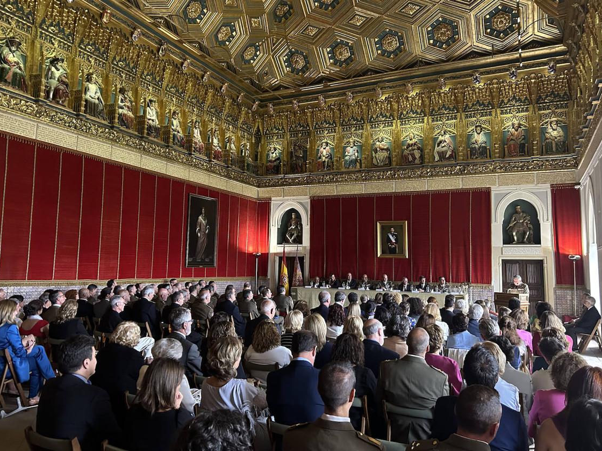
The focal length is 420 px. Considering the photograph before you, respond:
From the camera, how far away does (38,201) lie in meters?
10.9

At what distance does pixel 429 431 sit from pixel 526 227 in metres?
14.8

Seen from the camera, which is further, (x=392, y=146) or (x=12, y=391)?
(x=392, y=146)

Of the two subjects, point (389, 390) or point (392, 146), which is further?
point (392, 146)

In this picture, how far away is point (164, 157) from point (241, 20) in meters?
5.69

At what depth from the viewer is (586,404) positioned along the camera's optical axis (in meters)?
1.98

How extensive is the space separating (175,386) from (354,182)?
17.0 metres

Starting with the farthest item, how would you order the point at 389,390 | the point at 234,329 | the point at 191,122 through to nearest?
the point at 191,122 → the point at 234,329 → the point at 389,390

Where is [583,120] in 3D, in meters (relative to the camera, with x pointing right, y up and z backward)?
(7.96, 2.96, -12.10)

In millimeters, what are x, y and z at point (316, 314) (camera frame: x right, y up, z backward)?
(185, -1050, -4988)

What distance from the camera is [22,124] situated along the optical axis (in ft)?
34.7

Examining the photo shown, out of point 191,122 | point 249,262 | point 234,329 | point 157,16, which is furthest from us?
point 249,262

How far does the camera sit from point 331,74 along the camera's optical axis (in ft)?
59.7

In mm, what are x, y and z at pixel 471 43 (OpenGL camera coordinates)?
(6182, 6597, -15495)

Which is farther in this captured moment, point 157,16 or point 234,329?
point 157,16

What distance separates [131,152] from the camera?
538 inches

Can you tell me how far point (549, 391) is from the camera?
10.7ft

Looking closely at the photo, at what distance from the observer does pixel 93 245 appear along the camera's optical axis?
1221 centimetres

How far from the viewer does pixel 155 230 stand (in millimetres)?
14465

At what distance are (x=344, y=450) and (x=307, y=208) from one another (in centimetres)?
1783

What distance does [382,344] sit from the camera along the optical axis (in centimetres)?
506

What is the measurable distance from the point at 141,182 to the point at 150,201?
712 mm

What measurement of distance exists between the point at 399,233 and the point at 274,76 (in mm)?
8680
